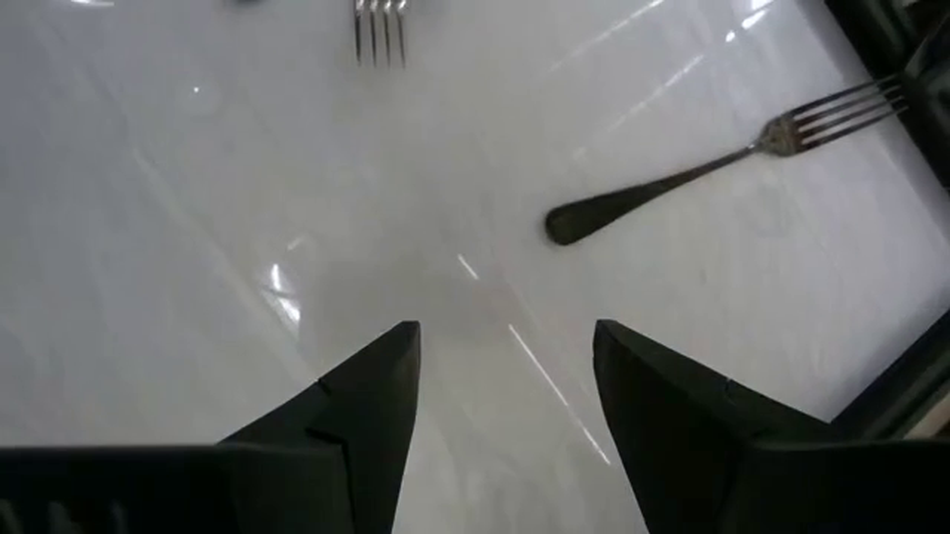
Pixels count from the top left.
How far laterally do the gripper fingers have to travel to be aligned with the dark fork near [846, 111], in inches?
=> 8.0 in right.
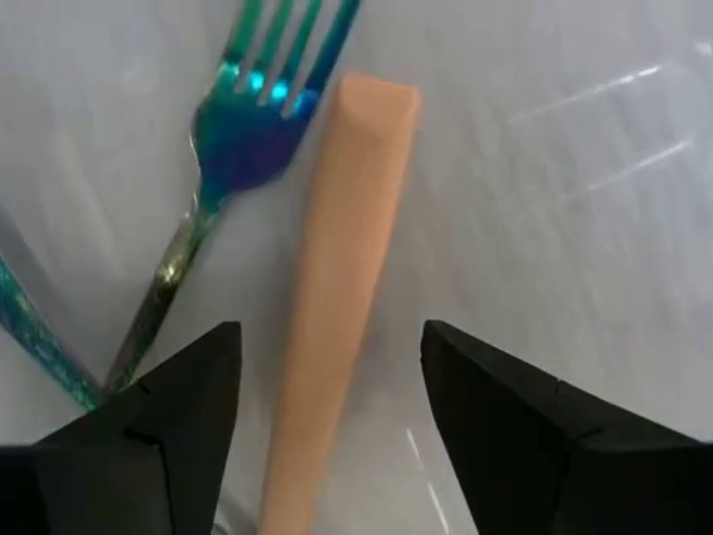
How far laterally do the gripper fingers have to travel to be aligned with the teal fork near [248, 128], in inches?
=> 0.9 in left.
